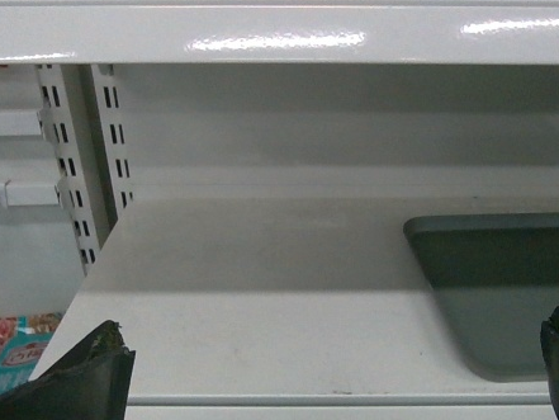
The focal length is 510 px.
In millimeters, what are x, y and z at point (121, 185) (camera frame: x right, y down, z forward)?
(-206, -31, 675)

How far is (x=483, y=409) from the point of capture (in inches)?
15.24

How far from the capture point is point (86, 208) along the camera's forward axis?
27.33 inches

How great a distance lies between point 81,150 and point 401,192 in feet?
1.360

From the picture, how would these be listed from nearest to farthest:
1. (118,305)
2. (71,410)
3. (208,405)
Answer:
(71,410) < (208,405) < (118,305)

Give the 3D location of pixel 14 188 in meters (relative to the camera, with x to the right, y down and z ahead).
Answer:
(-0.334, -0.027, 0.654)

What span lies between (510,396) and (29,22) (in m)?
0.406

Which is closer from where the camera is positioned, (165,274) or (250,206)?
(165,274)

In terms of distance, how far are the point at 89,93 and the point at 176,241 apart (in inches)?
8.47

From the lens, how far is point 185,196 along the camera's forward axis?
0.681 metres

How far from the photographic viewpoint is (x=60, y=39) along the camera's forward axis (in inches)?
10.23

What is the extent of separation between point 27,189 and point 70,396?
0.647 m

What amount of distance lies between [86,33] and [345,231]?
408 mm

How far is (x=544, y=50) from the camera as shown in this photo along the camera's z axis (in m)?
0.253

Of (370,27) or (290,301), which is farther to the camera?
(290,301)

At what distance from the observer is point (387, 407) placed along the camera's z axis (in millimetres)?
389

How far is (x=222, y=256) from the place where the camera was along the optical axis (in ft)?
1.861

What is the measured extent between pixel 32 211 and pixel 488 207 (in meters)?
0.599

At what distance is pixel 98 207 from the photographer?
27.69 inches

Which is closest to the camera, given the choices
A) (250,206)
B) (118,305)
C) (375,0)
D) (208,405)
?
(375,0)

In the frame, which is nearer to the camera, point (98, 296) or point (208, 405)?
point (208, 405)

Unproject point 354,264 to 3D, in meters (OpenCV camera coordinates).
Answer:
(0.080, 0.059, 0.551)

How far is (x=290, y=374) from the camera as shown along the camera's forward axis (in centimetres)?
41.4
